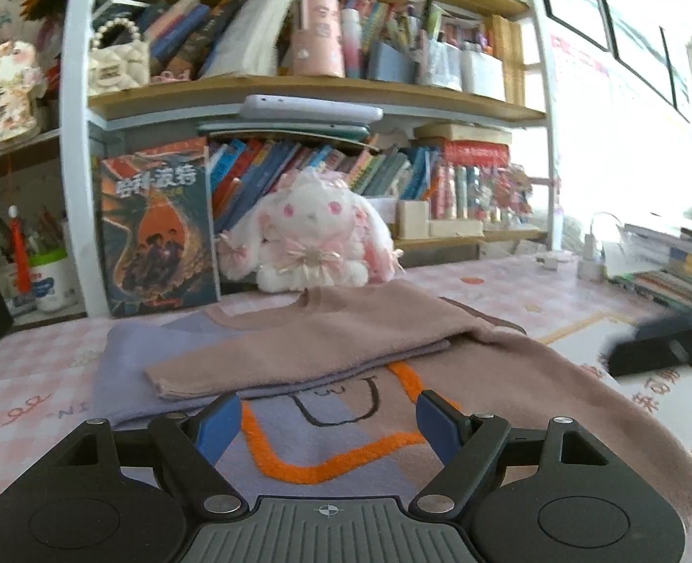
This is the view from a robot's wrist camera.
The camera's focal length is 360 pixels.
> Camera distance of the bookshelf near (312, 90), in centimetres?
55.2 centimetres or so.
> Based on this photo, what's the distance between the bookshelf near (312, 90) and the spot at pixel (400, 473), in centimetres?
57.3 centimetres
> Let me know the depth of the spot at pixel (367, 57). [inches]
22.3 inches, roughly.
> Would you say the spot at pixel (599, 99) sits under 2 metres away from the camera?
yes
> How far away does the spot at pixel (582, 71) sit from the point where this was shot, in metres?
Roughly 1.115 metres.
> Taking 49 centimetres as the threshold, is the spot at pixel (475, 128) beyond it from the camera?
yes
